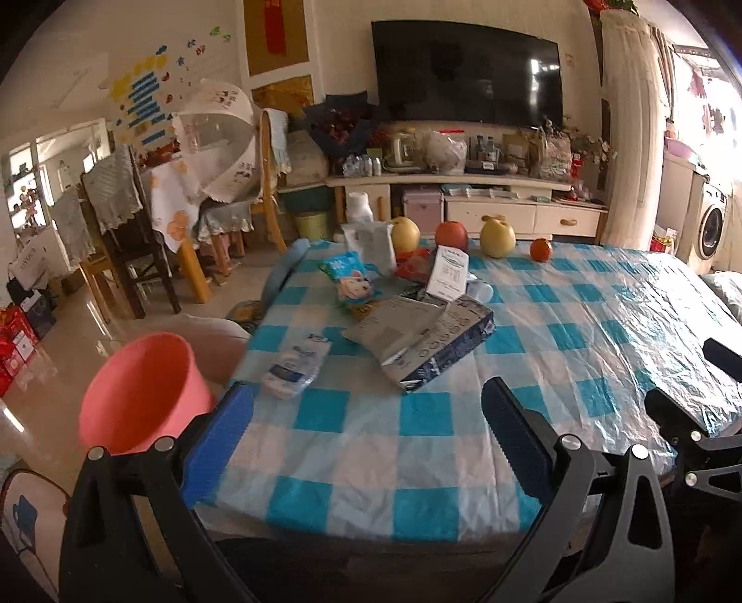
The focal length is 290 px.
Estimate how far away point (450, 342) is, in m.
0.29
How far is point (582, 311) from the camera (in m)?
0.38
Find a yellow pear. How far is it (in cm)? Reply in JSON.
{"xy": [406, 234], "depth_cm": 54.1}
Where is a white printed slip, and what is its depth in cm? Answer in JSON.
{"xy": [447, 272], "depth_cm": 39.6}
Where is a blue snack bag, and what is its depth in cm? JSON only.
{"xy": [352, 280], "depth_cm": 44.8}
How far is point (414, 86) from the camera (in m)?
1.29
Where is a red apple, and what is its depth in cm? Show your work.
Location: (452, 234)
Endpoints: (435, 230), (469, 239)
Span in pixels = sqrt((469 - 435)^2 + (239 - 230)^2) = 35 px
True span ≈ 7.1 cm
Distance = focal length * true span / span in pixels = 290 * 7.1 / 35 = 58.8 cm
